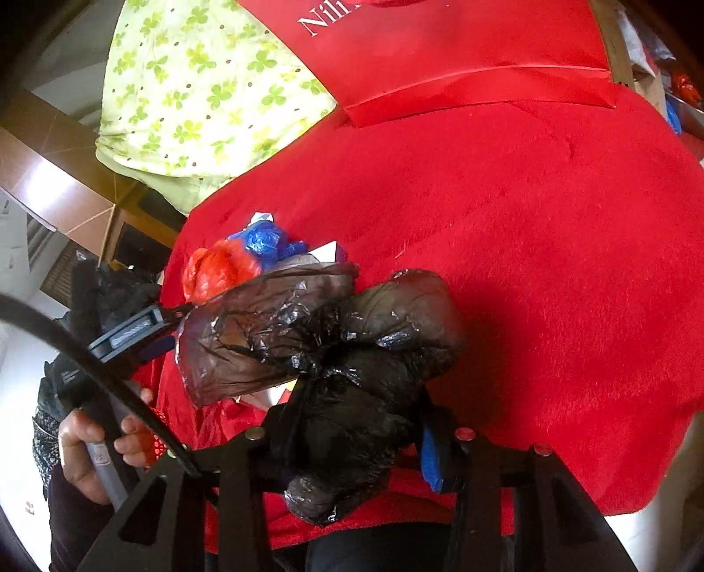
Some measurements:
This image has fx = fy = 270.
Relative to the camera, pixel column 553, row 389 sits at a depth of 98 mm.
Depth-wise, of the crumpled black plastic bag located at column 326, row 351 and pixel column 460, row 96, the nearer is the crumpled black plastic bag located at column 326, row 351.
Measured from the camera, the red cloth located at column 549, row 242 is 125 mm away.
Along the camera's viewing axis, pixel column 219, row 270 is 195 mm out.
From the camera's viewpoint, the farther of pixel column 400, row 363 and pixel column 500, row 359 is pixel column 500, row 359.
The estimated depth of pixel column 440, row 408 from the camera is 93 mm.
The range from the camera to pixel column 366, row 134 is 325 mm.
